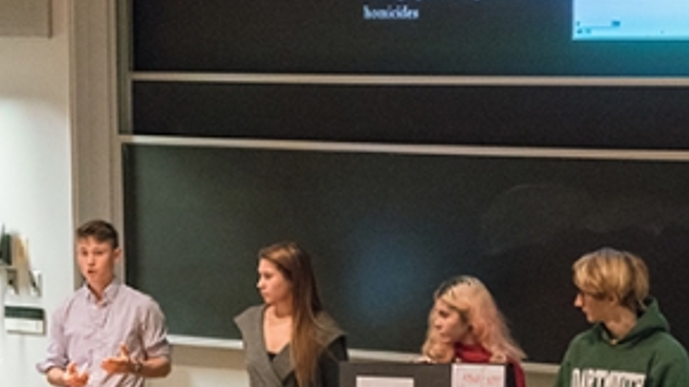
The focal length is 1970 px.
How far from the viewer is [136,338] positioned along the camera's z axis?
687 cm

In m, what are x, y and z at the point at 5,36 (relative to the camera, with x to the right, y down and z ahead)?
(-1.37, -0.63, 7.94)

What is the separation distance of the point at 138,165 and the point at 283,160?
2.26 ft

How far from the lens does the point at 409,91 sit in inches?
288

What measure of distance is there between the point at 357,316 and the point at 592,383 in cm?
159

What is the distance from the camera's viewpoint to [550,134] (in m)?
7.06

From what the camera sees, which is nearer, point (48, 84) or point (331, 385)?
point (331, 385)

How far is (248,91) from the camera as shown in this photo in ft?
25.2

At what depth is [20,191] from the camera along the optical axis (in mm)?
8004

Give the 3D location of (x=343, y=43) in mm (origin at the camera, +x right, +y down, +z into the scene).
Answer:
(-5, -567, 7482)

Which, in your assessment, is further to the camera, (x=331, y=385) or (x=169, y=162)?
(x=169, y=162)

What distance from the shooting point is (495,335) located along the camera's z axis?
636 cm

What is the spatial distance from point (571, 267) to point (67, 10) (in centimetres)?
229

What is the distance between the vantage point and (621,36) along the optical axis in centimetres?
689

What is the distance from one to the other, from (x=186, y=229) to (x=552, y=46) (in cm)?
169

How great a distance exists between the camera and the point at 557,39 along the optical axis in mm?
7031

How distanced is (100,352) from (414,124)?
1.44 metres

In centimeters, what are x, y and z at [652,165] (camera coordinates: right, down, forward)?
(106, -10, 682)

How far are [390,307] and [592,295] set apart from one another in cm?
151

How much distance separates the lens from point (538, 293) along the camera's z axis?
23.1ft
